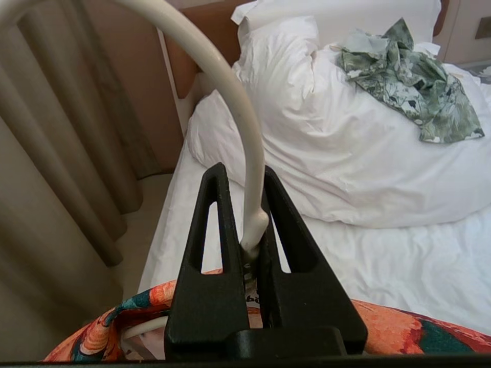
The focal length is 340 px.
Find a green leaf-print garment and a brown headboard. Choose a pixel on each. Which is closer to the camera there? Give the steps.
Green leaf-print garment: pixel (395, 72), depth: about 86.7 cm
Brown headboard: pixel (209, 16), depth: about 142.4 cm
Compare the depths: 86.7 < 142.4
Closer: green leaf-print garment
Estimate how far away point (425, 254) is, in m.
0.857
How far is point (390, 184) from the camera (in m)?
0.882
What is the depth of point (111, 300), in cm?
174.3
